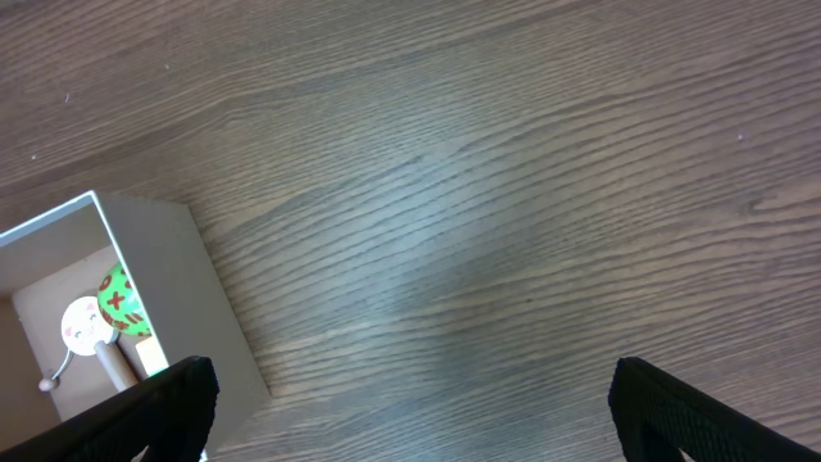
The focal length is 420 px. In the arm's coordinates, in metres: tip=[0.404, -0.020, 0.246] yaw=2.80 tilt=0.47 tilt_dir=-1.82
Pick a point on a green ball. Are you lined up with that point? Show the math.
Green ball: pixel (121, 308)
Going straight down, the gripper lands at: (422, 283)
Error right in the picture ≈ -0.217 m
Error up in the picture ≈ -0.017 m
Picture right, in the arm's axes = (cos(yaw), sin(yaw)) = (cos(2.80), sin(2.80)) = (-0.942, 0.335)
Picture up, in the arm's axes = (-sin(yaw), cos(yaw)) = (-0.335, -0.942)
Move = error right × picture right + error up × picture up = -0.217 × (-0.942, 0.335) + (-0.017) × (-0.335, -0.942) = (0.210, -0.057) m
Goal = tip + move = (0.404, -0.020) + (0.210, -0.057) = (0.614, -0.077) m
Length of the move = √(0.210² + (-0.057)²) = 0.218 m
Lined up (within 0.02 m)? 0.218 ≥ 0.02, so no
